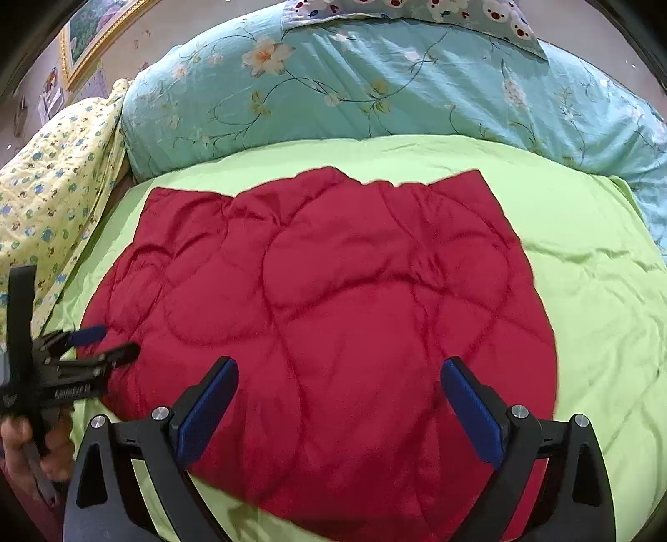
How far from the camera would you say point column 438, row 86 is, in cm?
The camera is separated from point column 438, row 86 by 36 cm.
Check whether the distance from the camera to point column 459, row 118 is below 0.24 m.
No
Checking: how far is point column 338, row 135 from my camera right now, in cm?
Seen from the camera, point column 338, row 135 lies at a depth of 48 cm.
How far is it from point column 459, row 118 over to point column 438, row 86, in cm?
The distance from point column 459, row 118 to point column 438, row 86 is 8 cm.
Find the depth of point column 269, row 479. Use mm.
The distance from the camera to point column 269, row 479 is 99 mm.
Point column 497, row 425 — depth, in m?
The camera sees point column 497, row 425 at a depth of 0.06 m.
